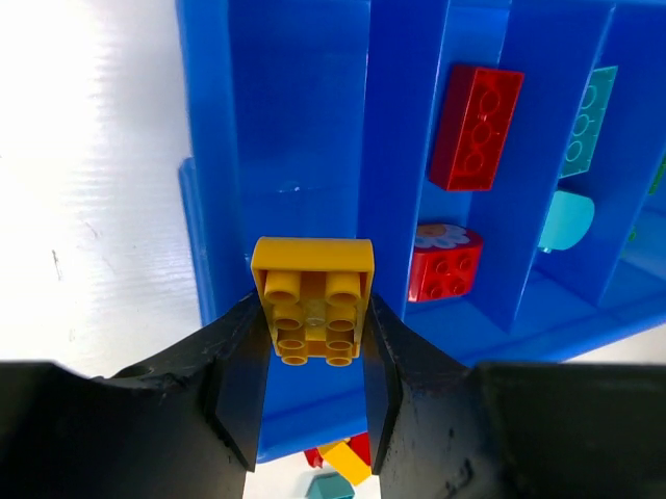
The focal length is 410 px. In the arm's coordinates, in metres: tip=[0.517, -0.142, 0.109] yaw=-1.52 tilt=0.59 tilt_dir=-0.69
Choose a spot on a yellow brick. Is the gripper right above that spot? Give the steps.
Yellow brick: pixel (313, 296)
Where the gripper would land: (316, 298)
Error right in the picture ≈ -0.010 m
Error up in the picture ≈ 0.017 m
Picture right, in the arm's axes = (cos(yaw), sin(yaw)) = (cos(-1.52), sin(-1.52)) = (0.051, -0.999)
Picture up, in the arm's axes = (-sin(yaw), cos(yaw)) = (0.999, 0.051)
Move = error right × picture right + error up × picture up = -0.010 × (0.051, -0.999) + 0.017 × (0.999, 0.051) = (0.016, 0.011) m
Goal = tip + move = (0.517, -0.142) + (0.016, 0.011) = (0.533, -0.131) m
Distance to move = √(0.016² + 0.011²) = 0.019 m
Lined up (within 0.02 m)? 0.019 < 0.02, so yes
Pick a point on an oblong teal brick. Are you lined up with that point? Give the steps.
Oblong teal brick: pixel (589, 119)
Where the gripper would land: (316, 298)
Error right in the picture ≈ 0.198 m
Error up in the picture ≈ 0.047 m
Picture right, in the arm's axes = (cos(yaw), sin(yaw)) = (cos(-1.52), sin(-1.52)) = (0.051, -0.999)
Picture up, in the arm's axes = (-sin(yaw), cos(yaw)) = (0.999, 0.051)
Move = error right × picture right + error up × picture up = 0.198 × (0.051, -0.999) + 0.047 × (0.999, 0.051) = (0.057, -0.195) m
Goal = tip + move = (0.517, -0.142) + (0.057, -0.195) = (0.574, -0.337) m
Distance to move = √(0.057² + (-0.195)²) = 0.203 m
Lined up (within 0.02 m)? 0.203 ≥ 0.02, so no
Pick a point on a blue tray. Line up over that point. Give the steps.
Blue tray: pixel (301, 125)
Where the gripper would land: (316, 298)
Error right in the picture ≈ 0.024 m (measured parallel to the ground, though from here the point appears left of the landing spot)
Error up in the picture ≈ 0.049 m
Picture right, in the arm's axes = (cos(yaw), sin(yaw)) = (cos(-1.52), sin(-1.52)) = (0.051, -0.999)
Picture up, in the arm's axes = (-sin(yaw), cos(yaw)) = (0.999, 0.051)
Move = error right × picture right + error up × picture up = 0.024 × (0.051, -0.999) + 0.049 × (0.999, 0.051) = (0.050, -0.021) m
Goal = tip + move = (0.517, -0.142) + (0.050, -0.021) = (0.567, -0.163) m
Distance to move = √(0.050² + (-0.021)²) = 0.054 m
Lined up before the move (within 0.02 m)? 0.054 ≥ 0.02, so no
